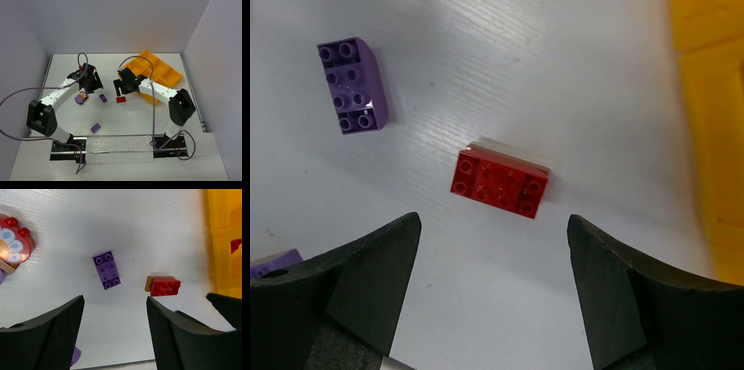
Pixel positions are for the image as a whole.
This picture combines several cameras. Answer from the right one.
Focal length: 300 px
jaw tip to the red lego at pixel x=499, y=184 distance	6 cm
